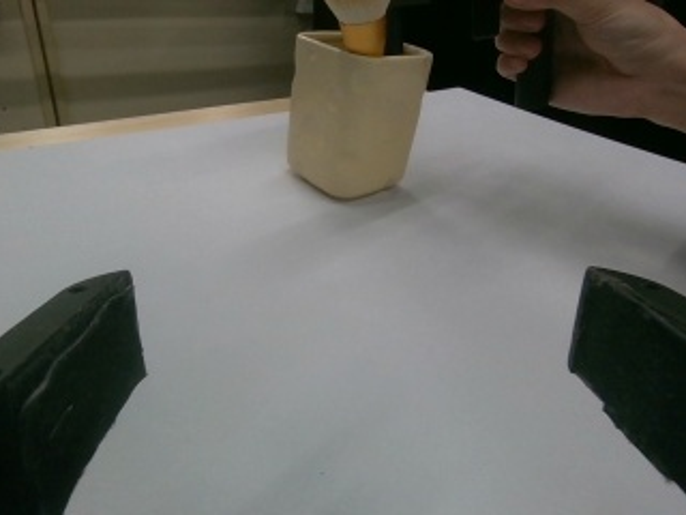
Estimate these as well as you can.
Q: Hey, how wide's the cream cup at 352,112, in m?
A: 0.095 m
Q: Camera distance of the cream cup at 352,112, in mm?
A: 319 mm
